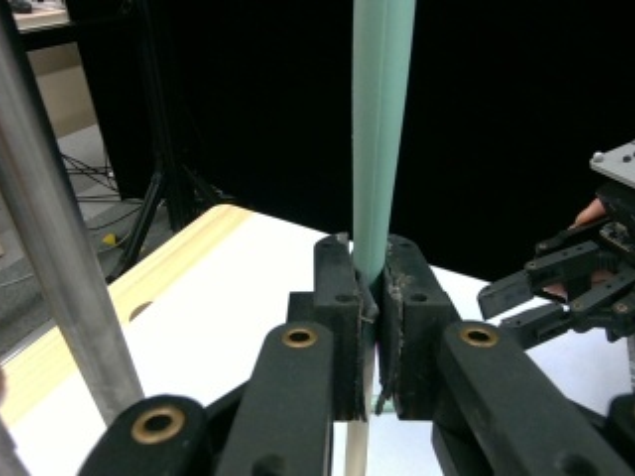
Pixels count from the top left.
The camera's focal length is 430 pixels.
[request] Along the viewing direction, how far away is the green handle at (380, 129) in inches?
[reply] 2.8 inches
[request] Along the viewing direction, how far away is pixel (380, 32) in inches?
[reply] 2.5 inches
[request] Along the viewing direction, how far away is pixel (177, 215) in inches?
[reply] 64.1 inches
[request] Along the viewing direction, how far away is pixel (72, 205) in inches?
[reply] 5.1 inches
